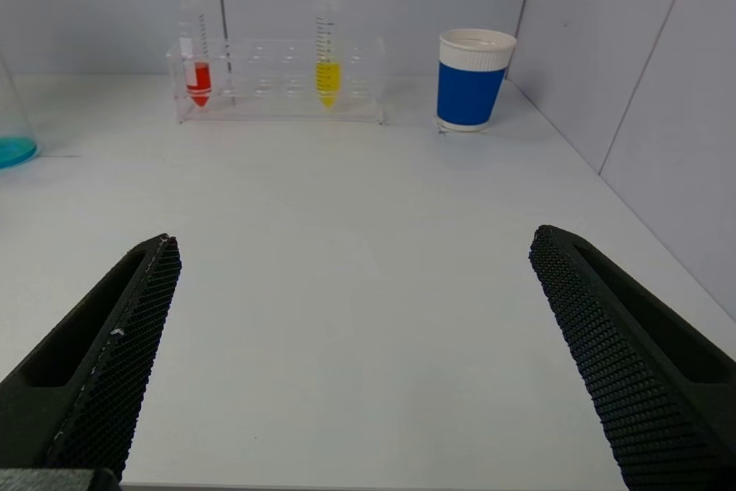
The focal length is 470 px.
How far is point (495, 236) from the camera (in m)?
0.365
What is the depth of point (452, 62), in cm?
47.5
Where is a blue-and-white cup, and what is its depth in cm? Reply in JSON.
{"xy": [476, 49], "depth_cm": 45.7}
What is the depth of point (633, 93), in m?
0.397
